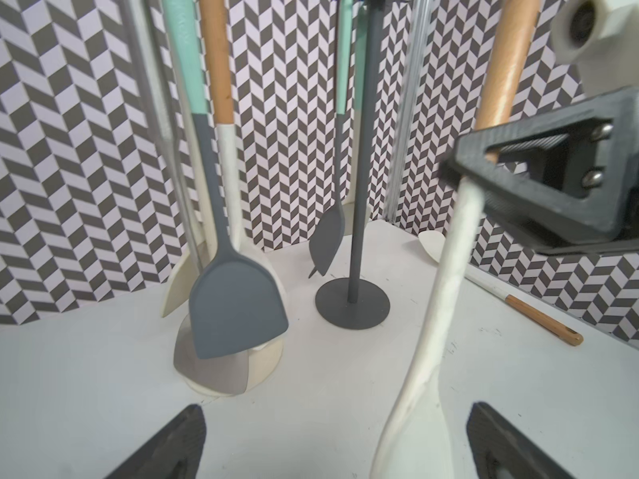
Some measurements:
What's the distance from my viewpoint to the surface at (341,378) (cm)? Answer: 36 centimeters
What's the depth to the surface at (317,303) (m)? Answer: 0.47 meters
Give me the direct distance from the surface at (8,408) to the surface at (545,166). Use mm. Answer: 566 millimeters
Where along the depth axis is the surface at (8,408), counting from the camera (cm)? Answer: 31 centimeters
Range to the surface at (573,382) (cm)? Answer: 36 centimeters
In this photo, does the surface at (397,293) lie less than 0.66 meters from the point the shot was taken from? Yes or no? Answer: yes
